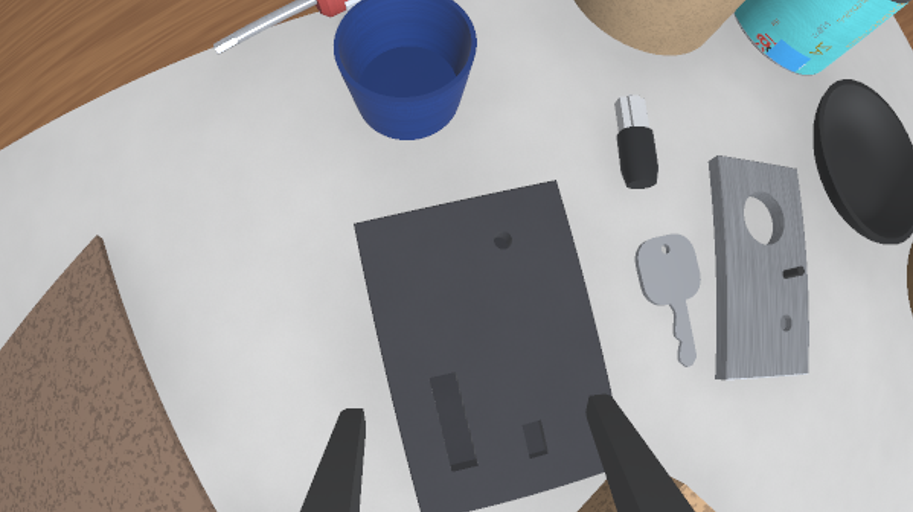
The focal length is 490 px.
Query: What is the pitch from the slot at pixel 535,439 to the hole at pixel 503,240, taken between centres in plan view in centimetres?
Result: Approx. 6.3 cm.
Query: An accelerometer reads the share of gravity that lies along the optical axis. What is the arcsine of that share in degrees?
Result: Approx. 80 degrees.
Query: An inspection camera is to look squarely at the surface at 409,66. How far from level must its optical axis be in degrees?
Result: Approx. 90 degrees.
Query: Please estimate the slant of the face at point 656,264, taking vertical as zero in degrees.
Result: Approx. 90 degrees.
